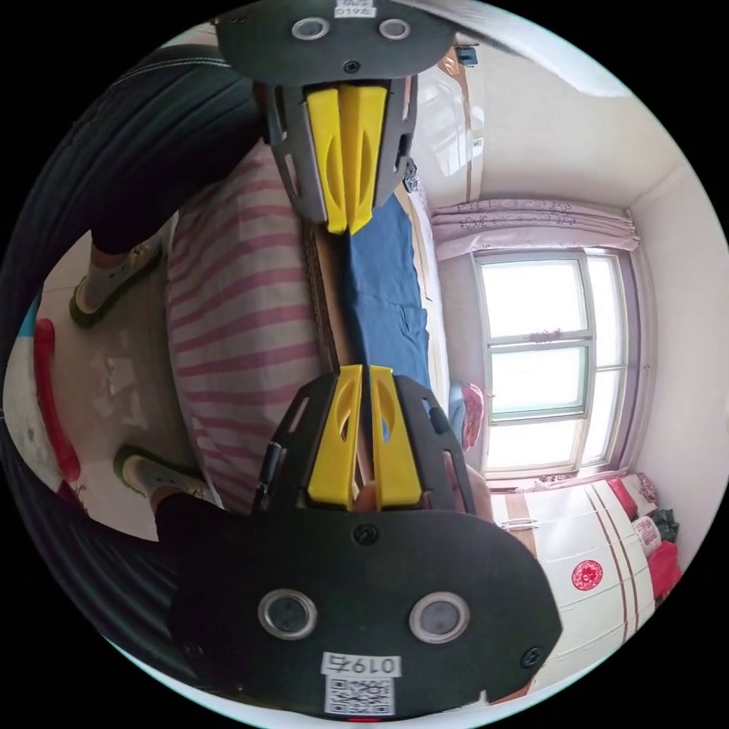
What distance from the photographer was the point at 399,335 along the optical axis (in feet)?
1.52

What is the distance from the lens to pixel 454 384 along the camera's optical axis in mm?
2782

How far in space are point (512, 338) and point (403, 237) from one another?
323.6 centimetres

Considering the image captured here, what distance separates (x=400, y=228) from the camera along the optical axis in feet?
1.75

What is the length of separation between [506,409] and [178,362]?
3976 mm

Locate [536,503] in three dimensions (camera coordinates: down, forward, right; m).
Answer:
(2.096, 2.308, 2.743)

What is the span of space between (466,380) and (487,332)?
799 millimetres

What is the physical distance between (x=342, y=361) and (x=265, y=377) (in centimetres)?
10.8

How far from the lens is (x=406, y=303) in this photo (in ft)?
1.68

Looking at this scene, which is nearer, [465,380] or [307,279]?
[307,279]

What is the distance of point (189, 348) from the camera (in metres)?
0.35

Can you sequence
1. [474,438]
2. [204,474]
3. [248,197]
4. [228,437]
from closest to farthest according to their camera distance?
[248,197] < [228,437] < [204,474] < [474,438]

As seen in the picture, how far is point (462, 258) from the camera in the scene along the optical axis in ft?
8.70

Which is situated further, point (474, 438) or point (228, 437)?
point (474, 438)

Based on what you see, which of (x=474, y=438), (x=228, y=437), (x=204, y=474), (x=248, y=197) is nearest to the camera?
(x=248, y=197)

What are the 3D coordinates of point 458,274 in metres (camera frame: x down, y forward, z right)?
(-1.368, 2.738, 1.384)

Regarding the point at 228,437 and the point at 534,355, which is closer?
the point at 228,437

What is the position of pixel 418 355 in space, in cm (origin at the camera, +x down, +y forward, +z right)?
(-4.0, 60.4, 16.3)

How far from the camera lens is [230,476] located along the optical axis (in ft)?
1.26

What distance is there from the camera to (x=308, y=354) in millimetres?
285

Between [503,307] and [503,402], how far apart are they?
1.54 metres

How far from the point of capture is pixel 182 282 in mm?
352

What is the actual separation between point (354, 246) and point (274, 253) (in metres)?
0.11
